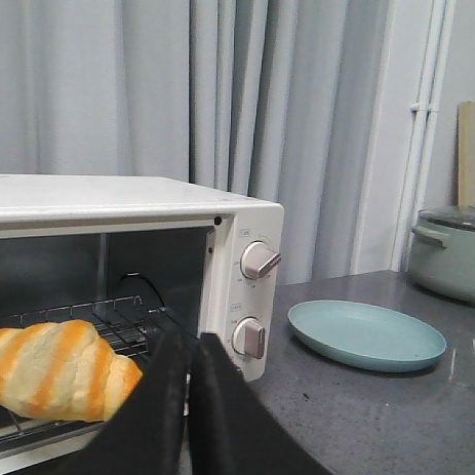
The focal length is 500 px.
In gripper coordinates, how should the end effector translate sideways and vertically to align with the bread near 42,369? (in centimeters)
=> Left by 9.6 cm, then down by 13.7 cm
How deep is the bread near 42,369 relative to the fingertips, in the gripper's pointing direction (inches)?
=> 7.4 in
